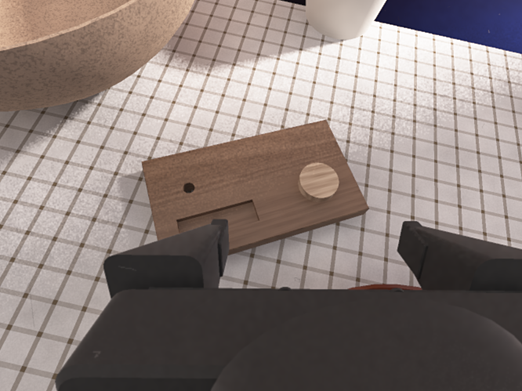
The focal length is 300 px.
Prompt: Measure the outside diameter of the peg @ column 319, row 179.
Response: 0.02 m

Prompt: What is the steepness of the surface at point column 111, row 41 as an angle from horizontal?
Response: 81°

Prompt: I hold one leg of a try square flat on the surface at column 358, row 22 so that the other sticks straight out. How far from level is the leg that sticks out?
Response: 9°

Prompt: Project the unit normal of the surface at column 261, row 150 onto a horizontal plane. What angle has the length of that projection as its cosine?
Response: 90°

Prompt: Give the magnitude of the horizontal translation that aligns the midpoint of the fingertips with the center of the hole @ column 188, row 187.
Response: 0.08 m

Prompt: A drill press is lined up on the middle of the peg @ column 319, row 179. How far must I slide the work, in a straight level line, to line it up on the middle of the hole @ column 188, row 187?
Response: 0.08 m

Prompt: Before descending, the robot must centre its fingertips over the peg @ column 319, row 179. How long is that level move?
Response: 0.04 m

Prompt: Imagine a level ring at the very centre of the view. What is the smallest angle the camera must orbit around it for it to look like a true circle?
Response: 25°

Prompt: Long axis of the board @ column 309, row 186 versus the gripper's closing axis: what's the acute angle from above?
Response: 19°

